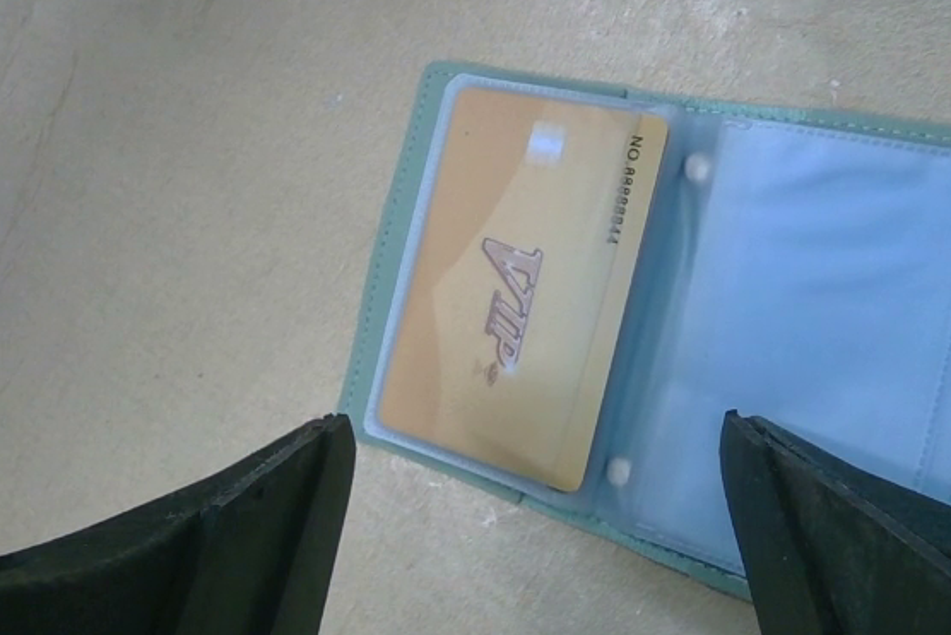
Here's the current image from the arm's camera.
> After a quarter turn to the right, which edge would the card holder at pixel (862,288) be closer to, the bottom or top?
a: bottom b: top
a
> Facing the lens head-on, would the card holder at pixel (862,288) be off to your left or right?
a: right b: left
b
